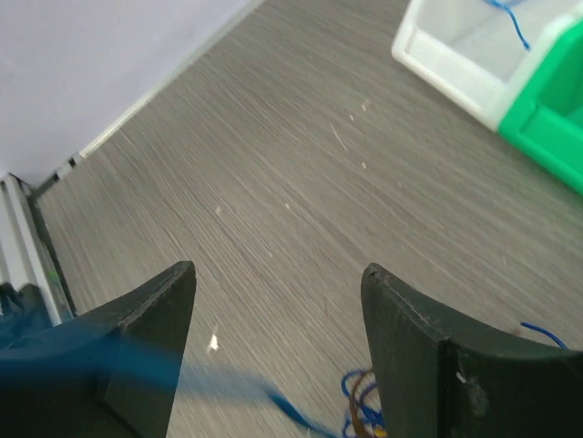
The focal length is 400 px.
### how far in front of the tool tip is the white bin at x=463, y=26, along the approach
A rough figure will do.
0.27 m

### Should the hand be moved left or right to match up with the white bin at x=463, y=26?
right

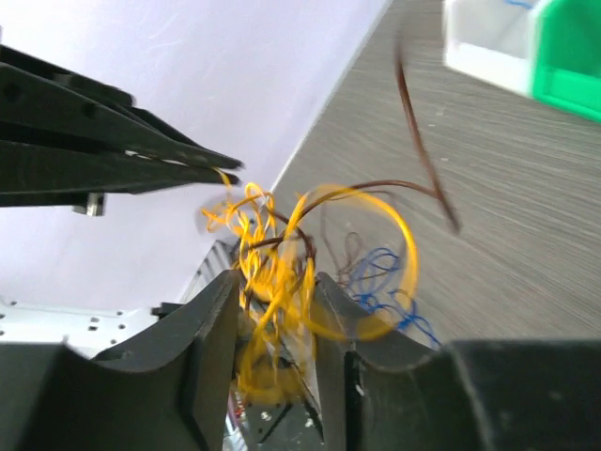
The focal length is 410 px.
### how far in front of the tool tip is the white bin at x=491, y=25, along the approach
A rough figure will do.
0.34 m

### Should the hand be moved left or right to match up with the white bin at x=491, y=25?
right

